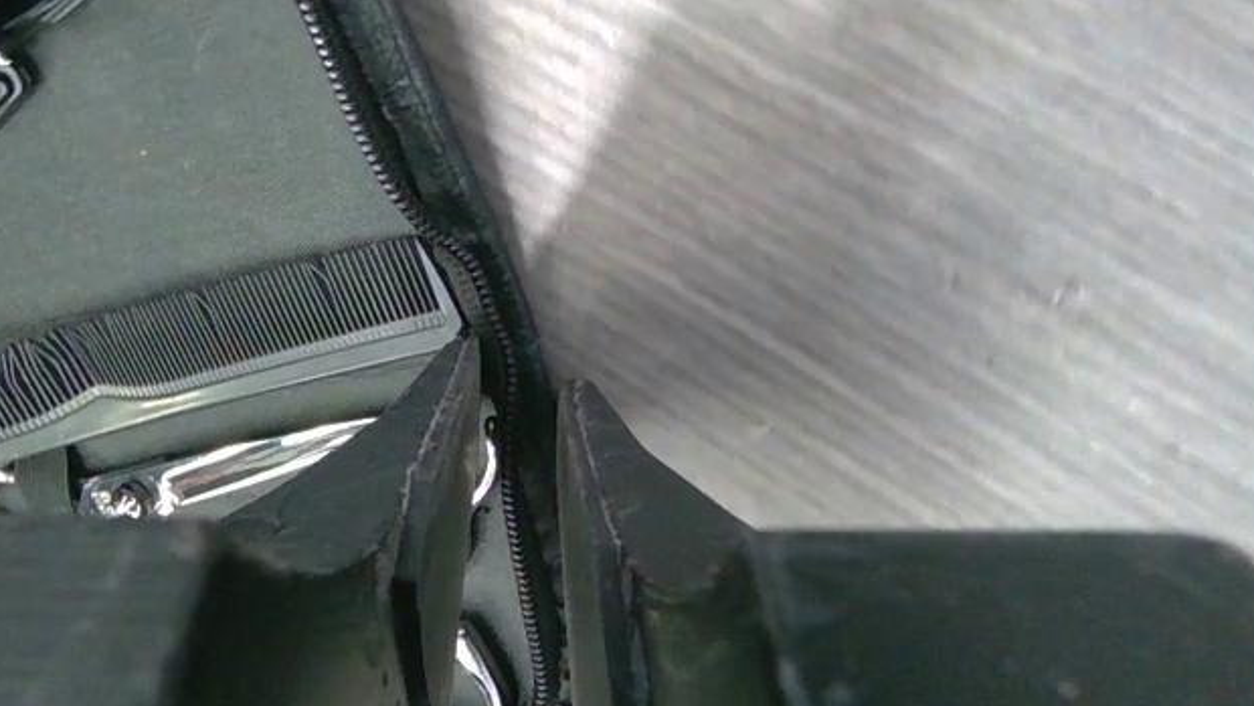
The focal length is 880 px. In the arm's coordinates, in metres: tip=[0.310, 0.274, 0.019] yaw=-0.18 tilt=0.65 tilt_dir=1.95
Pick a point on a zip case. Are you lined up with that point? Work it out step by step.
Zip case: at (79, 217)
Going straight down, the gripper lands at: (510, 391)
Gap right in the image ≈ -0.096 m
Gap up in the image ≈ 0.019 m
Image right, in the arm's axes = (cos(yaw), sin(yaw)) = (cos(-0.18), sin(-0.18)) = (0.984, -0.179)
Image up, in the arm's axes = (-sin(yaw), cos(yaw)) = (0.179, 0.984)
Move = gap right × image right + gap up × image up = -0.096 × (0.984, -0.179) + 0.019 × (0.179, 0.984) = (-0.091, 0.036) m
New position = tip + move = (0.310, 0.274) + (-0.091, 0.036) = (0.219, 0.310) m
Length of the move = √((-0.091)² + 0.036²) = 0.098 m
Lined up (within 0.02 m)? 0.098 ≥ 0.02, so no
